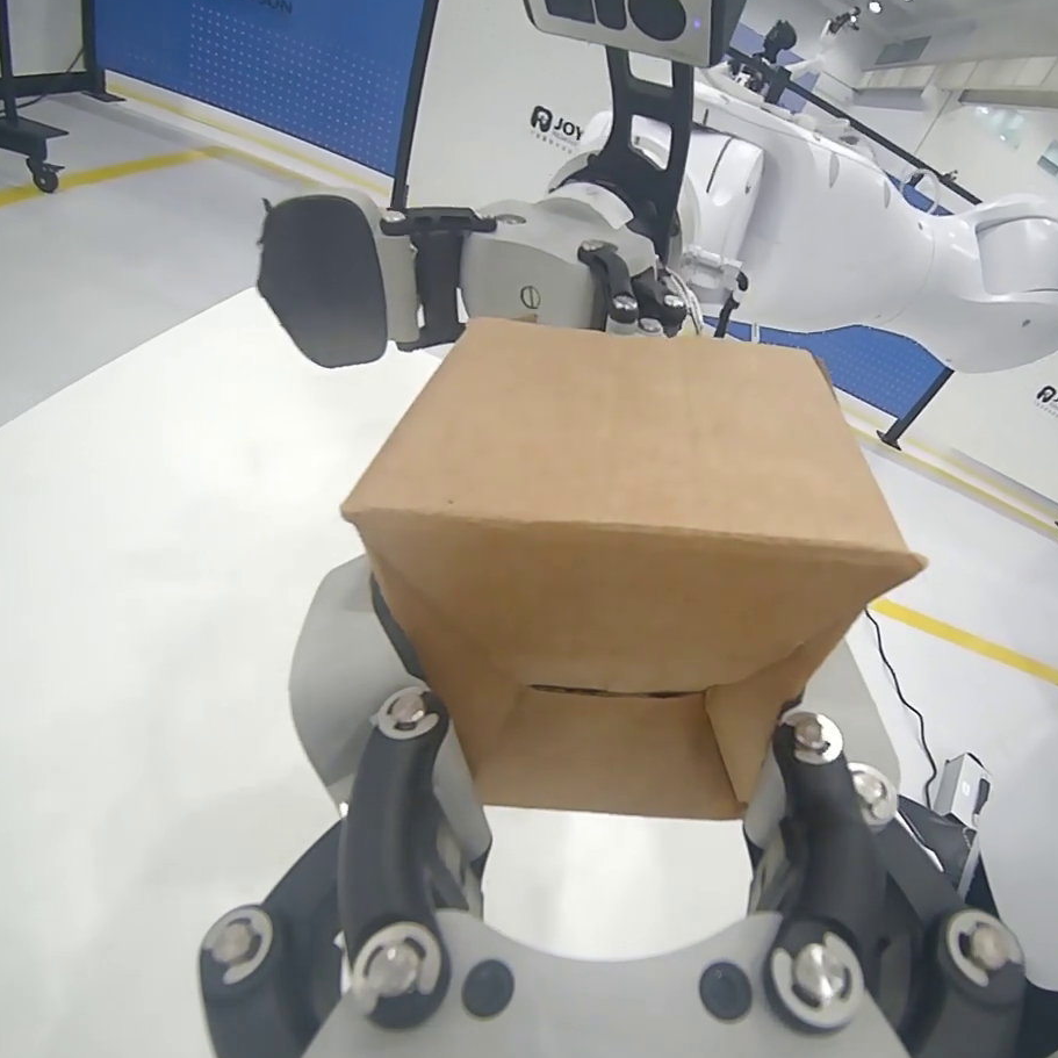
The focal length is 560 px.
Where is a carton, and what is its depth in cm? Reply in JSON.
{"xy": [621, 461], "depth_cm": 8.2}
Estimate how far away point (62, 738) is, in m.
0.246
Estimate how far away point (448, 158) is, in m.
2.501
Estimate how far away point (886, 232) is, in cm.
32.7
